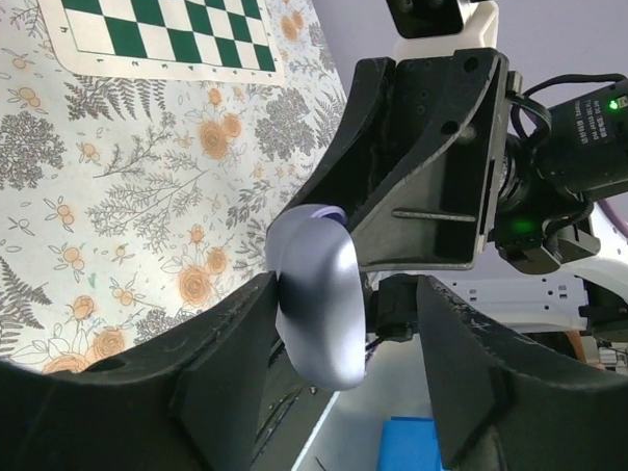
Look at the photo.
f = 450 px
<question>How far forward is the floral cloth at [102, 187], measured from the fingertips along where the gripper points? Give it in inches. Roughly is fine.</question>
<answer>The remaining forward travel before the fingers are even with the floral cloth at [102, 187] is 8 inches.</answer>
<question>Which way is the floral cloth at [102, 187] from the gripper, left or right?</question>
<answer>To line up with the floral cloth at [102, 187], the gripper must shift left.</answer>
